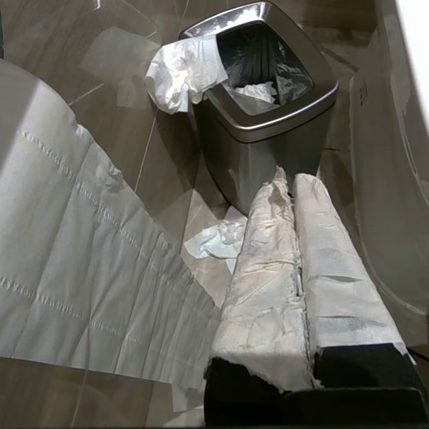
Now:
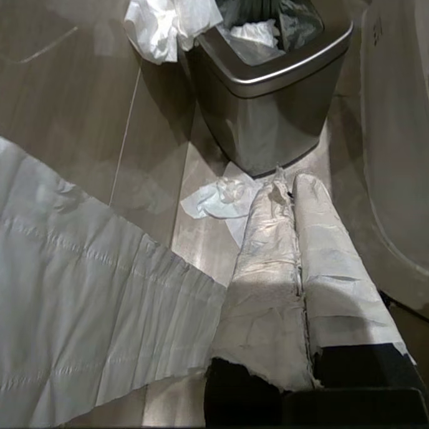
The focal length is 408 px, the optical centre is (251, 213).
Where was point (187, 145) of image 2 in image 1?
[191, 191]
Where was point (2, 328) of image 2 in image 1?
[67, 261]
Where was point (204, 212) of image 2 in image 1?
[206, 253]
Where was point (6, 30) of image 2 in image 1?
[59, 75]
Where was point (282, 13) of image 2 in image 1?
[278, 75]
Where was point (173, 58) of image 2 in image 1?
[184, 109]
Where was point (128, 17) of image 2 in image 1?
[149, 74]
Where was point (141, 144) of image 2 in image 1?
[152, 184]
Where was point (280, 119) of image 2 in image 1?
[277, 164]
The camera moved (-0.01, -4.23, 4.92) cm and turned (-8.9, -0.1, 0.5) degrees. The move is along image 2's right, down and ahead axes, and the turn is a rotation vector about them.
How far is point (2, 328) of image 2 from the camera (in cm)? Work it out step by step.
Same point in image 1: (67, 261)
Lens distortion: small
Corrected for the turn = (67, 261) rotated by (8.9, 0.1, -0.5) degrees = (69, 199)
Shift in y = 199 - 328 = -129 px
Pixels from centre = 199 - 213 = -14 px
Depth = (focal length * move down - pixels from centre * move ahead) / shift = (408 * (-4.23) - (-14) * 4.92) / (-129) = (-1725.84 - (-68.88)) / (-129) = -1656.96 / (-129) = 12.8 cm
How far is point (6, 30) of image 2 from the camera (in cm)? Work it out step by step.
Same point in image 1: (59, 75)
Lens distortion: small
Corrected for the turn = (59, 75) rotated by (8.9, 0.1, -0.5) degrees = (45, 2)
Shift in x = 45 - 6 = 39 px
Pixels from centre = 45 - 251 = -206 px
Depth = (focal length * move right - pixels from centre * move ahead) / shift = (408 * (-0.01) - (-206) * 4.92) / 39 = (-4.08 - (-1013.52)) / 39 = 1009.44 / 39 = 25.9 cm
